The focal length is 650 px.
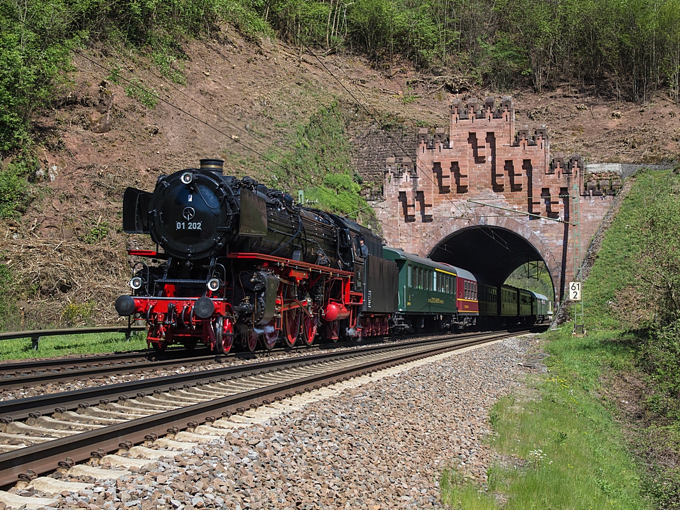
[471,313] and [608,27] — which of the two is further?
[608,27]

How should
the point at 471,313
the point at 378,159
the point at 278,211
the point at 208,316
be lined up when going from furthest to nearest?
the point at 378,159 > the point at 471,313 > the point at 278,211 > the point at 208,316

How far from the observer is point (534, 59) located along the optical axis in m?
52.2

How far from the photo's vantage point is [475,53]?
57.0 meters

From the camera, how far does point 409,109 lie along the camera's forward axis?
46739 mm

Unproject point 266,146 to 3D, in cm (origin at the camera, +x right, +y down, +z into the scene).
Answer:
(-386, -574, 3426)

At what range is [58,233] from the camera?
70.1 feet

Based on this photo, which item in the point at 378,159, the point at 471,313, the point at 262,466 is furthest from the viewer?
the point at 378,159

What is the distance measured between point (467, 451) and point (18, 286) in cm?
1517

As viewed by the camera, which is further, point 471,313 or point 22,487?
point 471,313

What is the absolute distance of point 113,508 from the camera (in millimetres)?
4235

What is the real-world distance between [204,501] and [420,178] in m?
30.3

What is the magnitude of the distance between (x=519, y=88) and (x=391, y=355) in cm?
4252

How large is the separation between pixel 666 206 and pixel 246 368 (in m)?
14.8

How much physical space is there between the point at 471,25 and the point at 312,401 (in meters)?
56.4

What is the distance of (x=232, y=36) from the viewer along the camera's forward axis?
41.0 m

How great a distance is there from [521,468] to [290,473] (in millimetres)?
3444

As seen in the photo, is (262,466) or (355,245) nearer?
(262,466)

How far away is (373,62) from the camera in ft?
179

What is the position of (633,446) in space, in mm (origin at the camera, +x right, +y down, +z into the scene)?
(5600, 3658, 12224)

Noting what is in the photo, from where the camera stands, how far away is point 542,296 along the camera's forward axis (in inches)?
2186

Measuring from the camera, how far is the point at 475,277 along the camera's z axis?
37016 millimetres

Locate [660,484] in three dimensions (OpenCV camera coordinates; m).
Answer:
(5.22, 3.74, 10.42)
